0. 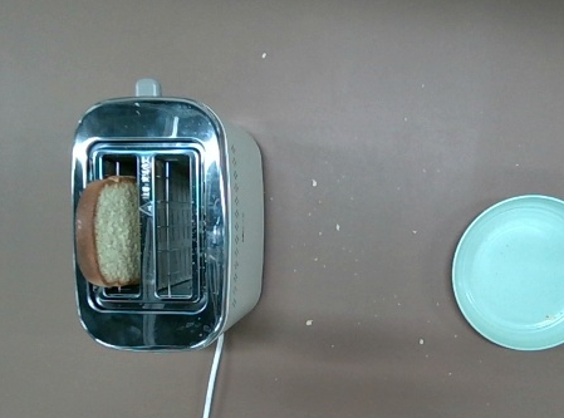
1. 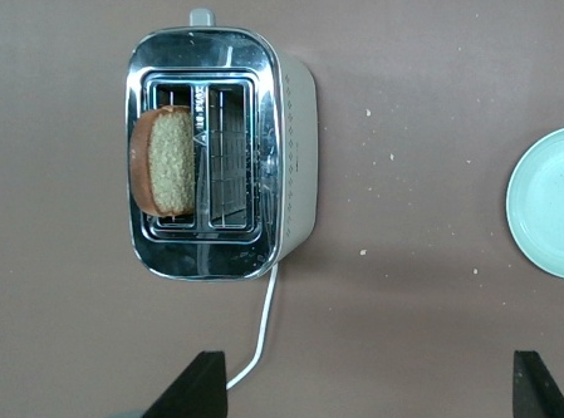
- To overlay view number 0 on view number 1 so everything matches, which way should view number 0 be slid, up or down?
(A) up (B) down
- A
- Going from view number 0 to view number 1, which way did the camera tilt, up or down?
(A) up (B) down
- B
